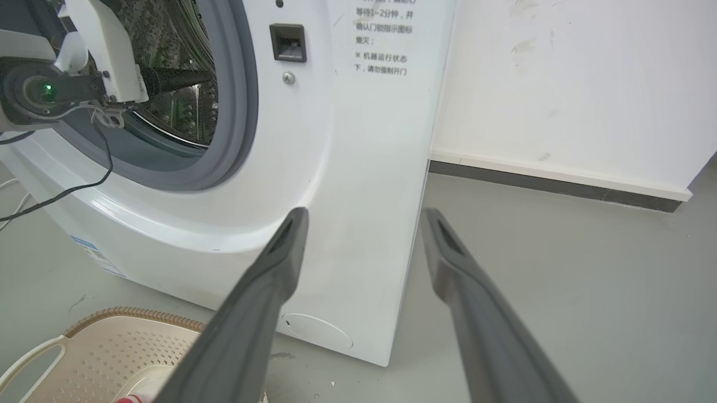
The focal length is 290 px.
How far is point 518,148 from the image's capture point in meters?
0.76

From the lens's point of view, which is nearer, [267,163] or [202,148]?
[267,163]

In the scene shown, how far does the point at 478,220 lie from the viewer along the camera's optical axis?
0.73 m

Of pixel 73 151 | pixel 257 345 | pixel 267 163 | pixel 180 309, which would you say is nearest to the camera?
pixel 257 345

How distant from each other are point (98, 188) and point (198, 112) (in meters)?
0.26

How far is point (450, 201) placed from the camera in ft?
2.58

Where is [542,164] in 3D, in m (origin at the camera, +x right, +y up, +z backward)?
(0.501, 0.100, -0.764)

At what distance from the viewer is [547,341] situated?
0.50 meters

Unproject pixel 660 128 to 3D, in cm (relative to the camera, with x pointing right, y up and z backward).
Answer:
(70.3, 17.0, -62.3)

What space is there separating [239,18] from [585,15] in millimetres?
703

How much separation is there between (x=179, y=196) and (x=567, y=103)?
31.89 inches

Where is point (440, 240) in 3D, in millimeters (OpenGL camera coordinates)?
(26, -12, -91)

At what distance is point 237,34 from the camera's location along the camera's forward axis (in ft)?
0.61

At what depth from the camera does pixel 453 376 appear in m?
0.46

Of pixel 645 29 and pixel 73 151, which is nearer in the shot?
pixel 73 151

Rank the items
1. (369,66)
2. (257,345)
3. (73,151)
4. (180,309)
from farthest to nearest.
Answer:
1. (180,309)
2. (73,151)
3. (369,66)
4. (257,345)

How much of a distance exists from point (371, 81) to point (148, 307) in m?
0.64

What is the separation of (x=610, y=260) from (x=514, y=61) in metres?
0.51

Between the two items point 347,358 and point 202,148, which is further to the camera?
point 347,358

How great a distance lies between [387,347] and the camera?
0.40 metres

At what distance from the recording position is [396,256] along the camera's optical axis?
258 millimetres

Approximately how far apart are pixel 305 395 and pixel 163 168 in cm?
39.1

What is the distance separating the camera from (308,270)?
0.32 m
